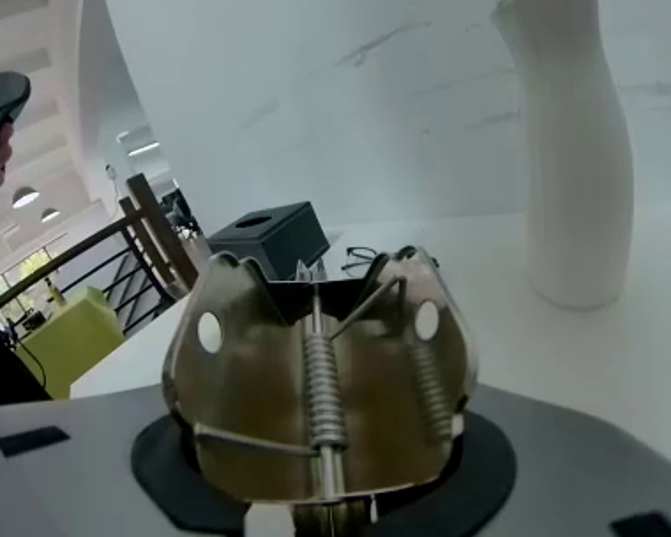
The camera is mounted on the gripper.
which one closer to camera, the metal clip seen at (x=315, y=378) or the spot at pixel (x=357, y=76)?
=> metal clip seen at (x=315, y=378)
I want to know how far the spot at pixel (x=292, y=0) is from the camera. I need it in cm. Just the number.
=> 30.2
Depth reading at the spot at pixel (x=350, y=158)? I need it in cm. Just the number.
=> 43.9
